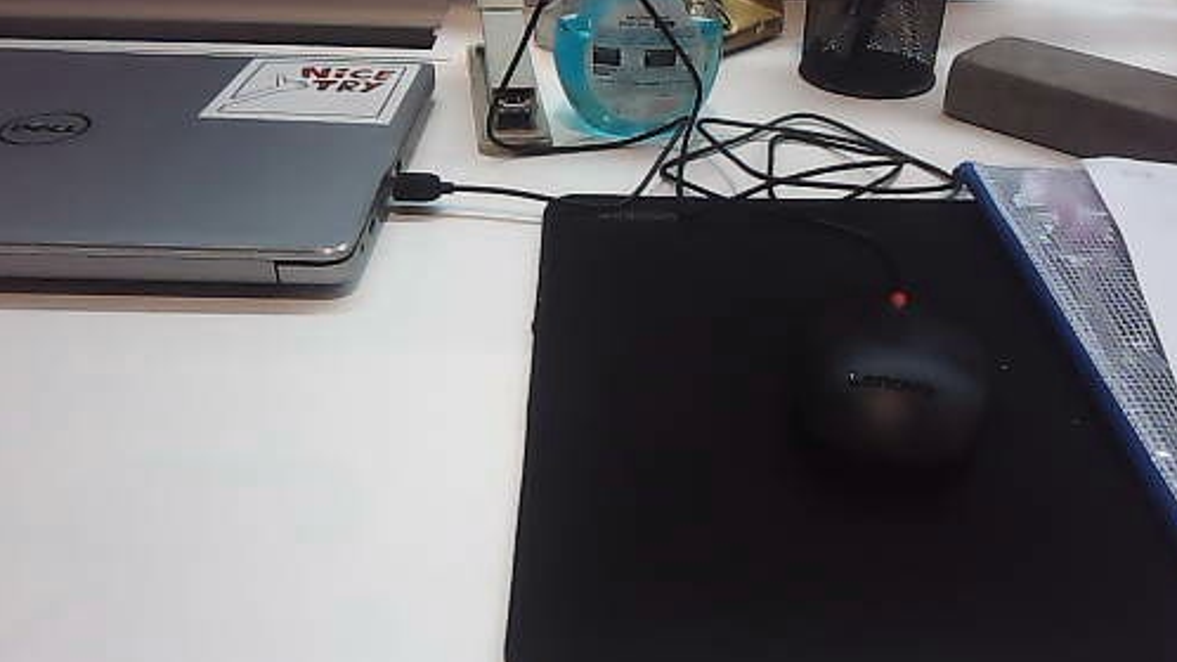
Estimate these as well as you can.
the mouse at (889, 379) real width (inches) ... 2.4
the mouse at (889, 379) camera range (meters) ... 0.335
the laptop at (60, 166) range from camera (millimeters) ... 467
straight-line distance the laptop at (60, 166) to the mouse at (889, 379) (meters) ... 0.366
